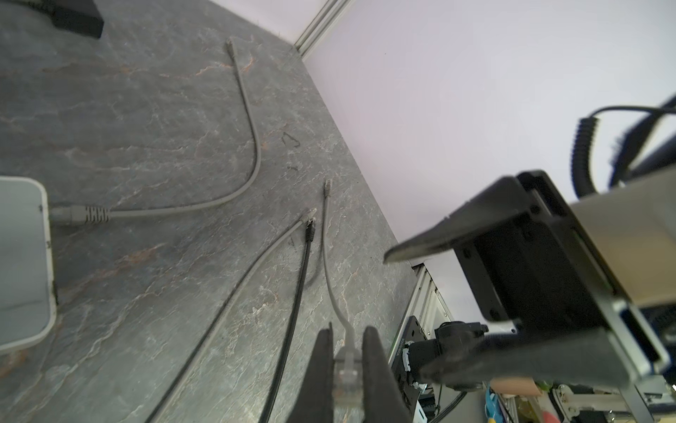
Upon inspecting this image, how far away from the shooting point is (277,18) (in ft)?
2.02

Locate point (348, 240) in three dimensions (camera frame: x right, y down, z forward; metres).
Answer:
(0.012, 0.060, 0.471)

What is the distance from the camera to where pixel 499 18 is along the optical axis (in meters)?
0.53

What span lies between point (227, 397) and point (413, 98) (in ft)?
2.22

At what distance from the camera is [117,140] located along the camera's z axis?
0.24 metres

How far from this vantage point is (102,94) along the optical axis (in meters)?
0.25

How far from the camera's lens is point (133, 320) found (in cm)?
19.4

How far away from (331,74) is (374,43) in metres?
0.15

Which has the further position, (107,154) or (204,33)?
(204,33)

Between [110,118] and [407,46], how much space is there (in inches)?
25.03

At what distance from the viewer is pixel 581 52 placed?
485mm

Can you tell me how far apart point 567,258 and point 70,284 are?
319 millimetres

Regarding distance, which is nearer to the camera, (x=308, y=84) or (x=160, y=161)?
(x=160, y=161)

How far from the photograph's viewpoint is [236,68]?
43.2 centimetres

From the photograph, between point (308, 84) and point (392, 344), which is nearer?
point (392, 344)

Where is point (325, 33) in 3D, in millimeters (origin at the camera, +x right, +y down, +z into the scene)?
(-49, -482, 706)

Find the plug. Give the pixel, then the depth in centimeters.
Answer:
[347,369], 7.3 centimeters

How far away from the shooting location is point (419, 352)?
421 millimetres
